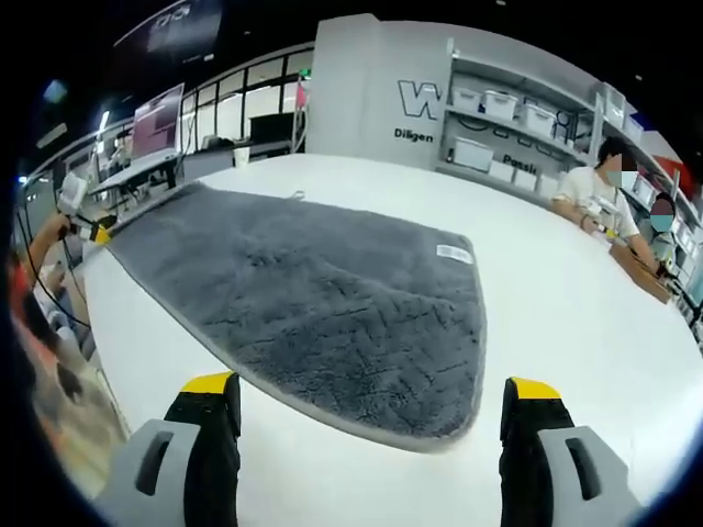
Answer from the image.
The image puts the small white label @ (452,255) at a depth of 0.31 m.
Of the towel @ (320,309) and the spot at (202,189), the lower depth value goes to the towel @ (320,309).
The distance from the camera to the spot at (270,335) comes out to 0.18 m.
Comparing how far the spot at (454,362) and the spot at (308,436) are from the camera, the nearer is the spot at (308,436).
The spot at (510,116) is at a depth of 1.34 m.
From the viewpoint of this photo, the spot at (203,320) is 0.18 m away.
